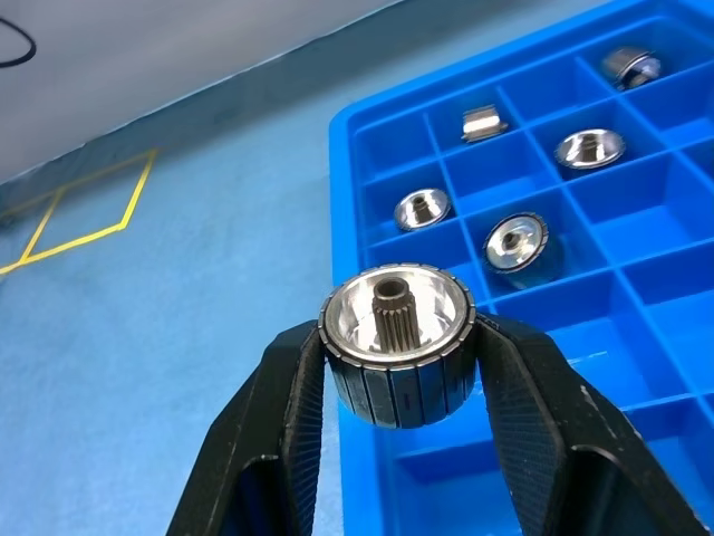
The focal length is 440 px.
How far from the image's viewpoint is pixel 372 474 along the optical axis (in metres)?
0.135

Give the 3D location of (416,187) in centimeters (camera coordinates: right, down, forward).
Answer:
(3.3, -4.9, 25.7)

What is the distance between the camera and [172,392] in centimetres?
26.5

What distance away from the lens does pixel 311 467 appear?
0.080 metres

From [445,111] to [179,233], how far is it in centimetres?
23.6

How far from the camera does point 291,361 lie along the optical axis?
8.2cm

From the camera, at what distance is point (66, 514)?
235 mm

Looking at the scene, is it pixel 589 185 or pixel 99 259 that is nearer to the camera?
pixel 589 185

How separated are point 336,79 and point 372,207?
247 mm

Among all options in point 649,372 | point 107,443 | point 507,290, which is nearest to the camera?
point 649,372

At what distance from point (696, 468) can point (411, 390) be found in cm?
12.0

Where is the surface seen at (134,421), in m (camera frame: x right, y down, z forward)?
(-0.133, 0.089, 0.261)

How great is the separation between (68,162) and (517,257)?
0.605 m

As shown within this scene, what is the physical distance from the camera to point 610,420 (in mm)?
64

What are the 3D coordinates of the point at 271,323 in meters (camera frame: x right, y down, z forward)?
(-0.053, 0.032, 0.271)

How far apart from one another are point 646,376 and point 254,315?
0.209 m

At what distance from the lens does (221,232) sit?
35.0 cm

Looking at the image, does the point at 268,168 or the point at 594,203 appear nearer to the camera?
the point at 594,203

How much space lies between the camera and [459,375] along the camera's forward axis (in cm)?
9.6

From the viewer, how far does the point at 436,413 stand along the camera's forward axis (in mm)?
99

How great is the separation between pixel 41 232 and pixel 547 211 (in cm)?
50.2

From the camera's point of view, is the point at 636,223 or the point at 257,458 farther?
the point at 636,223

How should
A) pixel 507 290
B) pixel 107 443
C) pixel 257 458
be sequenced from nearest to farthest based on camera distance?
pixel 257 458 → pixel 507 290 → pixel 107 443
